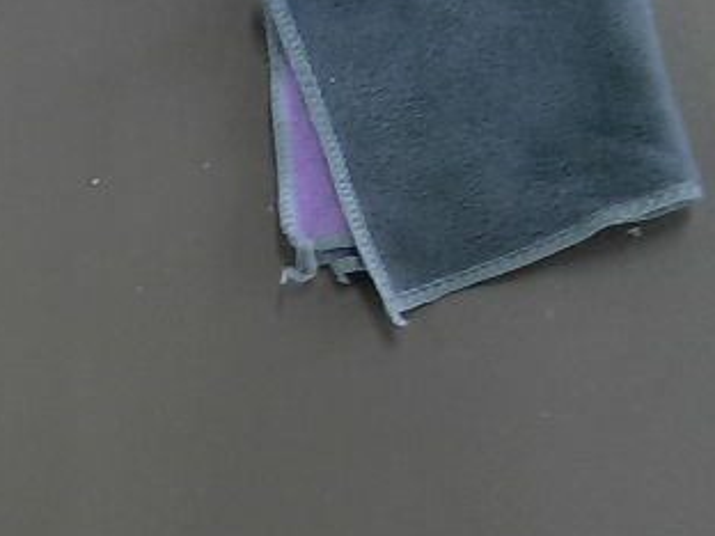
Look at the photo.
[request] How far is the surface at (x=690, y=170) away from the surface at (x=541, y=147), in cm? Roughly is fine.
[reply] 5cm
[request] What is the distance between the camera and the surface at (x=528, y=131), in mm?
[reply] 354mm
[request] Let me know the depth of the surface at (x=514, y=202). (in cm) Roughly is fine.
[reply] 35cm
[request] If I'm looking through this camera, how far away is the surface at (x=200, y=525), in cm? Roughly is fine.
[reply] 35cm
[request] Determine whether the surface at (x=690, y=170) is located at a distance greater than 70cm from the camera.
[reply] No
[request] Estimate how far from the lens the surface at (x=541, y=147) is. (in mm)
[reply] 353mm
